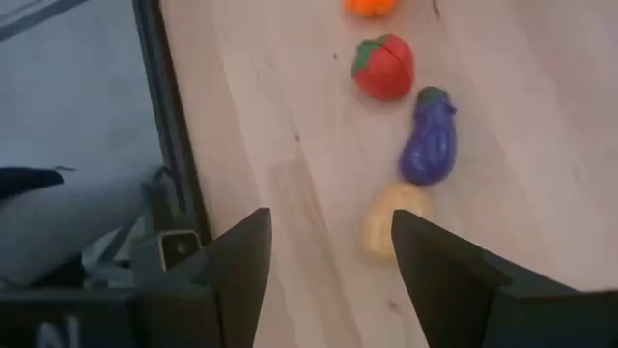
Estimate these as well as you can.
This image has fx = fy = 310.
Not the pixel distance, the real one: how far is the red strawberry near (383, 66) from the purple eggplant near (431, 140)?
Estimated: 59 mm.
Not the pixel distance, the real one: how far is the tan potato near (382, 220) from the surface at (579, 239)?
Estimated: 132 mm.
Not the pixel distance, the real one: how far is the surface at (510, 105) from the surface at (484, 142)?
Estimated: 33 mm.
Not the pixel distance, the real one: how far is the surface at (374, 300) from the surface at (355, 178)?
Estimated: 90 mm.
